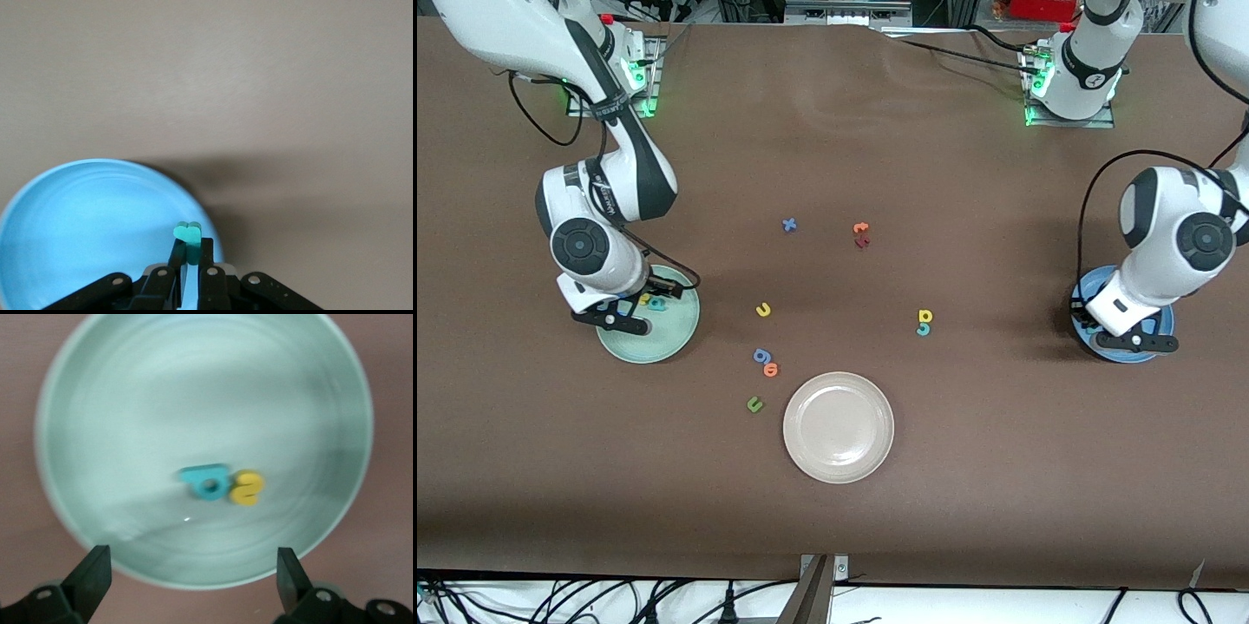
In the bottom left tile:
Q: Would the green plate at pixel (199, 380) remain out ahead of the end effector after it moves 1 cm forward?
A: Yes.
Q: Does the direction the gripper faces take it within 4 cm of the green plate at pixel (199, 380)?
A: No.
